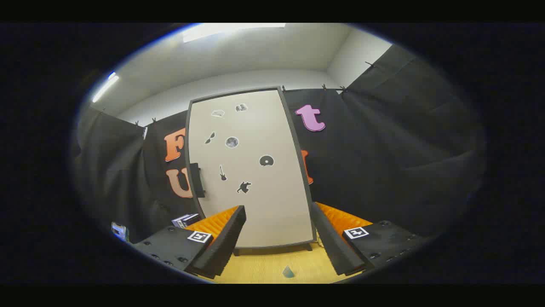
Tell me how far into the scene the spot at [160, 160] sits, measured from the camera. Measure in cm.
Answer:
about 93.4 cm
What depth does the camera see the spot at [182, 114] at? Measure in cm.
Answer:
about 99.6 cm
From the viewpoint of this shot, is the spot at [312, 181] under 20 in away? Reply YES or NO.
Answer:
NO
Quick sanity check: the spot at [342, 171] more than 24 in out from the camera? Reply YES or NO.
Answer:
YES
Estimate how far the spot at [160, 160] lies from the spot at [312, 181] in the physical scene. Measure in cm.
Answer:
about 129.0 cm
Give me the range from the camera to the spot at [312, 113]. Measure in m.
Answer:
about 0.999 m
